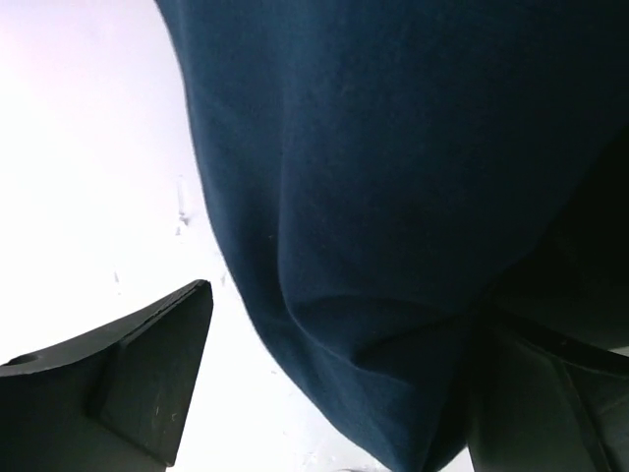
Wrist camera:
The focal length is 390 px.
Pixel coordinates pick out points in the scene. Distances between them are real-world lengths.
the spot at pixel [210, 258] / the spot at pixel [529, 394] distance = 9.8 inches.
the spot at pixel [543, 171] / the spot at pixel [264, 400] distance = 11.3 inches.
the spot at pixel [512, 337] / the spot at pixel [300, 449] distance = 10.9 inches.
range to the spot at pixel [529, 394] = 3.1 inches.
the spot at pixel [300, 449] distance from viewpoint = 12.3 inches.
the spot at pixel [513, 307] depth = 4.7 inches.
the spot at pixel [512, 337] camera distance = 3.4 inches.
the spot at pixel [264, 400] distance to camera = 12.0 inches.
